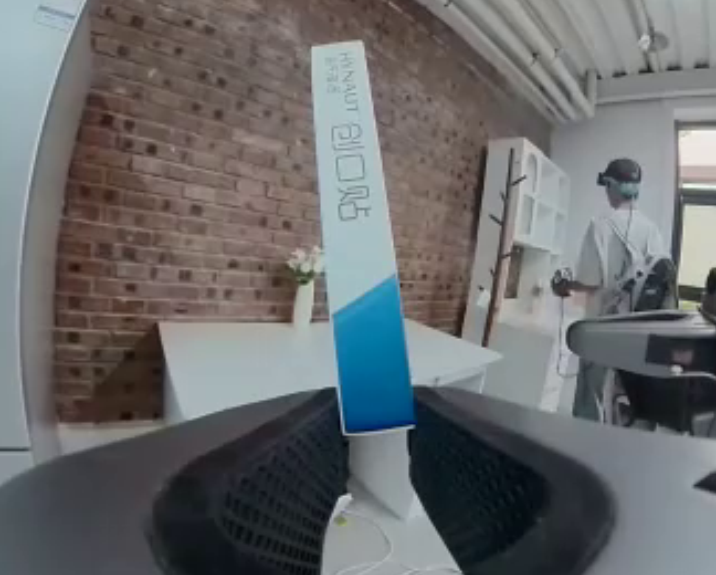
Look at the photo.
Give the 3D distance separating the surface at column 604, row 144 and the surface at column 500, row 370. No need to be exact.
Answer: 6 feet
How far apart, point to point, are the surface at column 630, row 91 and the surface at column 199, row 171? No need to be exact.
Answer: 8 feet
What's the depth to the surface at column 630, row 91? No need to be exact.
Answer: 5 feet
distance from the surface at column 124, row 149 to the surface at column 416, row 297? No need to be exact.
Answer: 4 feet
